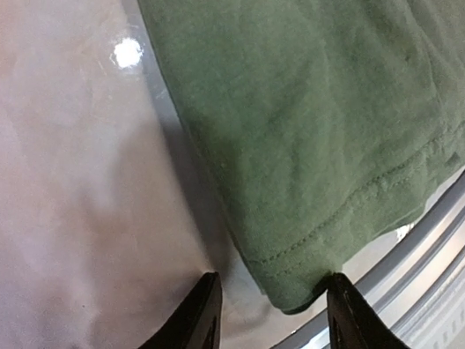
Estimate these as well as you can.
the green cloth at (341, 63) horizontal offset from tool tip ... right by 2.3 cm
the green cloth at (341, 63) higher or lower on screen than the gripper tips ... higher
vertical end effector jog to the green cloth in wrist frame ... up by 6.6 cm
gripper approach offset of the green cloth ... 4.1 cm
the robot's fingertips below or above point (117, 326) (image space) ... above
